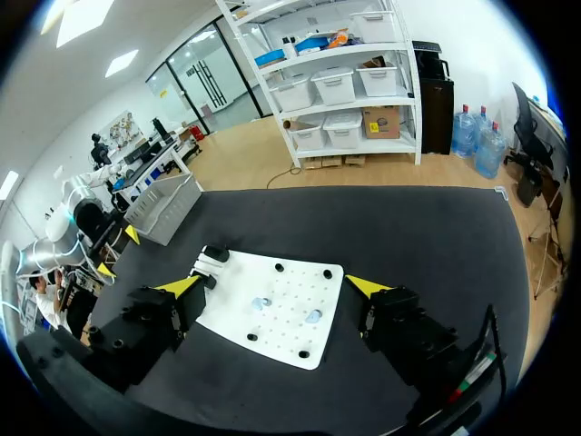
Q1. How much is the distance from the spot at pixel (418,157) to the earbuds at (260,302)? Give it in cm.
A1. 168.3 centimetres

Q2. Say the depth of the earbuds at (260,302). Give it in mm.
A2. 249 millimetres

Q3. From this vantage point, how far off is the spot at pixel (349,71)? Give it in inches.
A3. 38.5 inches

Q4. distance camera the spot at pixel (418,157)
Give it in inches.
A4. 50.0 inches

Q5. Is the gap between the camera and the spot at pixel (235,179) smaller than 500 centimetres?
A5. Yes

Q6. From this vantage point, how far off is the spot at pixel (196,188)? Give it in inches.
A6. 22.7 inches

